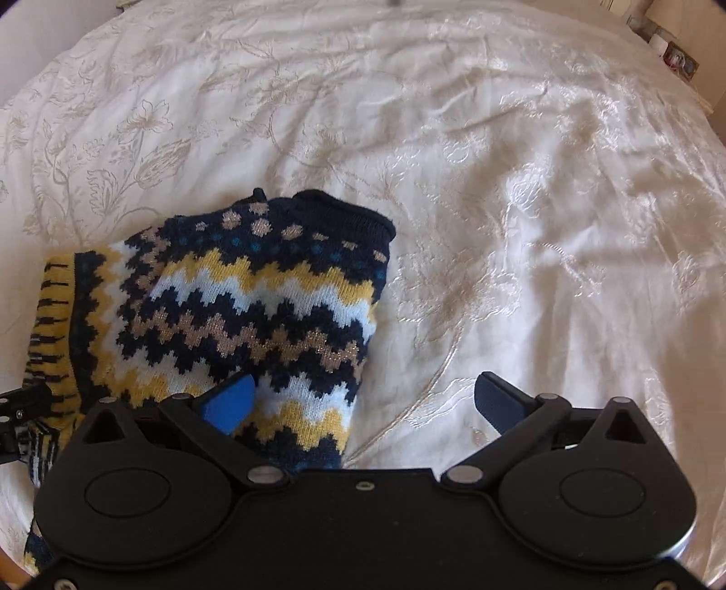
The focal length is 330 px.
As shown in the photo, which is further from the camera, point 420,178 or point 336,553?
point 420,178

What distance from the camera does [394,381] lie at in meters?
0.164

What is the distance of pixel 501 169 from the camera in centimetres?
24.1

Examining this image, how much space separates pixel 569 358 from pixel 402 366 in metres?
0.112

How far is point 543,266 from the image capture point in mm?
209

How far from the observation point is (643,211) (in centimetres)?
23.1

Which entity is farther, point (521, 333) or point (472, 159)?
point (472, 159)

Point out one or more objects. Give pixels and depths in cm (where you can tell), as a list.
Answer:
- sweater [245, 309]
- white bedspread [521, 191]: 23.5 cm

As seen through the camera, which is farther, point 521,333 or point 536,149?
point 536,149

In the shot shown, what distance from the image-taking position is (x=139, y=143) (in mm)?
237

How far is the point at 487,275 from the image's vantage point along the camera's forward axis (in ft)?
0.636

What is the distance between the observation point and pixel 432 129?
0.854ft

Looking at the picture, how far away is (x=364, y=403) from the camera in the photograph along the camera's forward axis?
0.159 meters

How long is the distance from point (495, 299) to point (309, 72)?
0.285m

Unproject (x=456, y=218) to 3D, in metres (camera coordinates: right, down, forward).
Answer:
(0.060, -0.052, 0.217)

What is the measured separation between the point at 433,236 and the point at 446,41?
0.314 metres

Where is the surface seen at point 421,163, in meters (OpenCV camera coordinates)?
(0.041, -0.100, 0.240)

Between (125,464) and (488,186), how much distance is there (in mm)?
257
